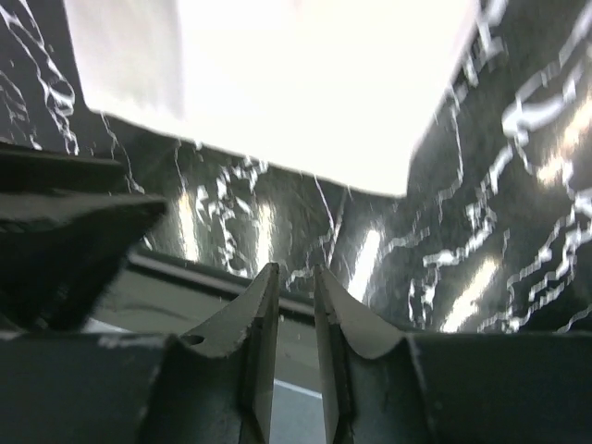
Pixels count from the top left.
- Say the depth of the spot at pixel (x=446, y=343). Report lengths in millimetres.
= 34
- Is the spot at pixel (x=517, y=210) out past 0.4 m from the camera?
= Nope
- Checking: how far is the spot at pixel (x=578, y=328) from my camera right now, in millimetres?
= 251
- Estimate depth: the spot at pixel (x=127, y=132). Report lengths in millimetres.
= 250
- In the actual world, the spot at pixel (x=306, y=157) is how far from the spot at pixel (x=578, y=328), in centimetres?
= 22.5
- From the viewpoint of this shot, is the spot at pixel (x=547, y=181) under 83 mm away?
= Nope
